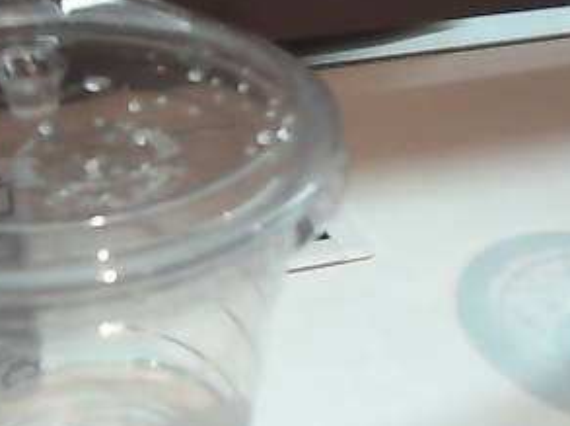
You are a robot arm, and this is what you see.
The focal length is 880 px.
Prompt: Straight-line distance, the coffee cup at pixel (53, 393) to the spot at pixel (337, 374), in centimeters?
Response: It comes to 9.1 centimeters.

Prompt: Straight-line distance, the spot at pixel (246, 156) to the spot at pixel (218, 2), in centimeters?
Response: It comes to 7.7 centimeters.

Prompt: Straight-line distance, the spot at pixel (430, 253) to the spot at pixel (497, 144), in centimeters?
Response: It comes to 10.0 centimeters.

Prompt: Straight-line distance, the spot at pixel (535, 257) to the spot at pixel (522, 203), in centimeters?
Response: It comes to 3.9 centimeters.

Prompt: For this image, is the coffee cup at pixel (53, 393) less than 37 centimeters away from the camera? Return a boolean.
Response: True

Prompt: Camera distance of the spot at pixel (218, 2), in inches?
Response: Maybe 16.7 inches.

